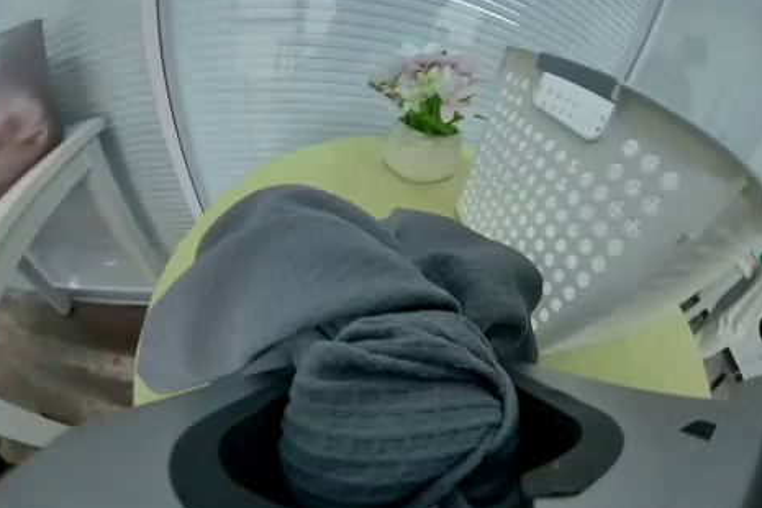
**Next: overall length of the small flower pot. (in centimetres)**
11.9

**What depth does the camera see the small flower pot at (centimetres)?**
34.7

